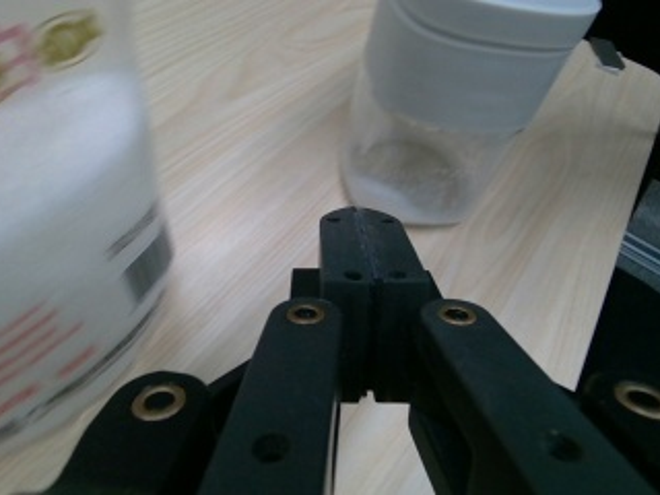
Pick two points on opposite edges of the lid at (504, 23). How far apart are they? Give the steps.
True size: about 5.9 cm
Endpoints: (421, 23), (588, 23)
Apparent size = 588 - 421 = 167 px
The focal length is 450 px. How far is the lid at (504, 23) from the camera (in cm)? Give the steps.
Distance = focal length * true size / apparent size = 450 * 5.9 / 167 = 15.9 cm
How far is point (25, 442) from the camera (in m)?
0.15
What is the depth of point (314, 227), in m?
0.23
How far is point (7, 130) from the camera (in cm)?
8.7
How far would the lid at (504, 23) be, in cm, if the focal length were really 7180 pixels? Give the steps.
Distance = focal length * true size / apparent size = 7180 * 5.9 / 167 = 253.7 cm
